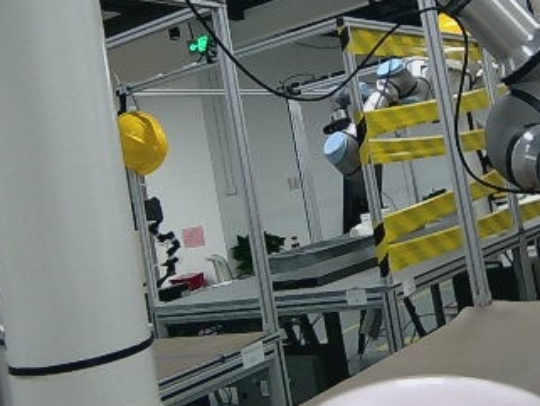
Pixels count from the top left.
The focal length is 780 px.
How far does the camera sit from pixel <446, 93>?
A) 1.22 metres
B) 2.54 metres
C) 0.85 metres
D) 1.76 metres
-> D
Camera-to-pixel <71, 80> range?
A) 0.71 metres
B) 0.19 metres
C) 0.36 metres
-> A
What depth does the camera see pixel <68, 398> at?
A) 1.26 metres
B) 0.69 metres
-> B
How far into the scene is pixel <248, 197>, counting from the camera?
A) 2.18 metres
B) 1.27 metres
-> A
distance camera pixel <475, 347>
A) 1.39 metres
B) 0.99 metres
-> A
